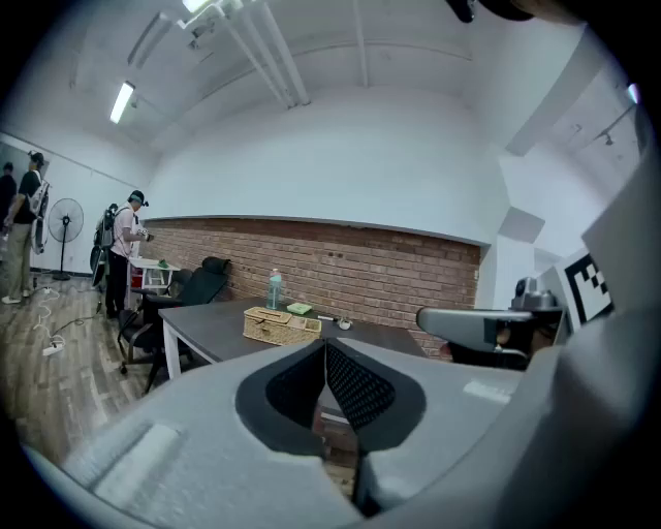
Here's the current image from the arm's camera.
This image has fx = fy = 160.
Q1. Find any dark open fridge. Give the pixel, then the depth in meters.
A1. No dark open fridge in view, so I can't say.

